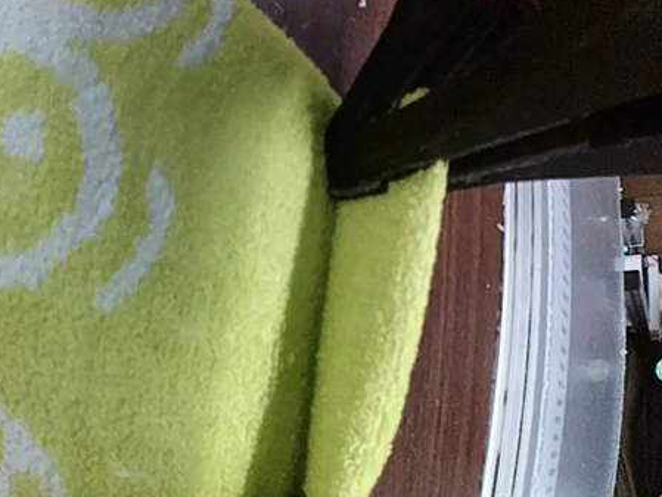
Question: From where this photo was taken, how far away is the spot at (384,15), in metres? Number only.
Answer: 0.152

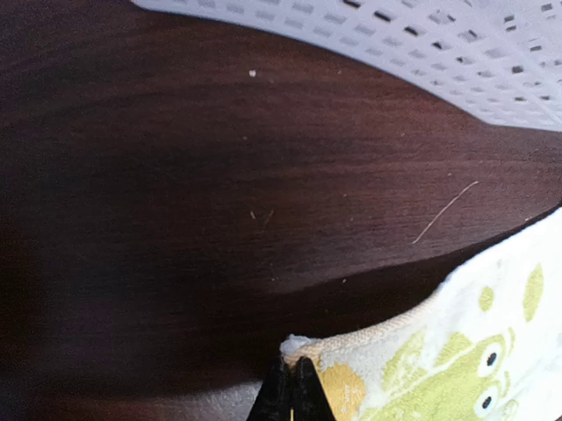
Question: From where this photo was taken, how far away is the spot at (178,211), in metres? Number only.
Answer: 0.101

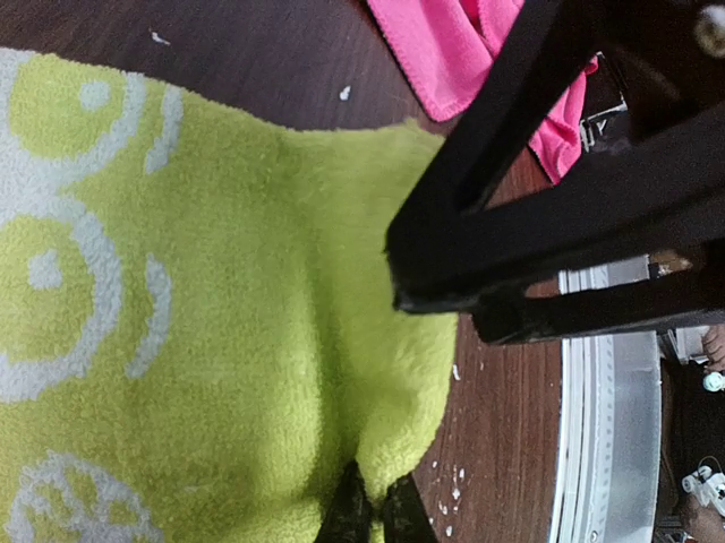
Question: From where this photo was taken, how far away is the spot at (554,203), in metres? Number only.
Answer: 0.047

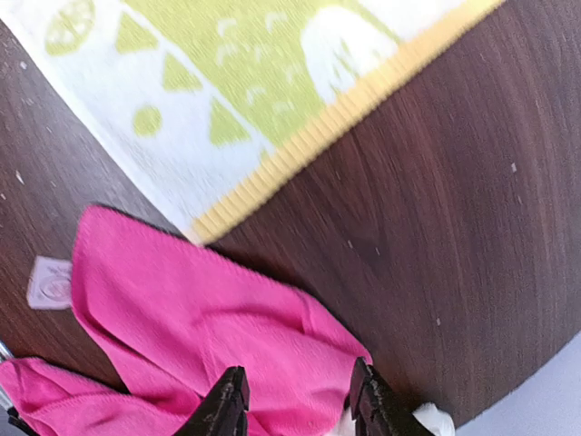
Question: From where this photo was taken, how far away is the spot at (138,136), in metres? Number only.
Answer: 0.130

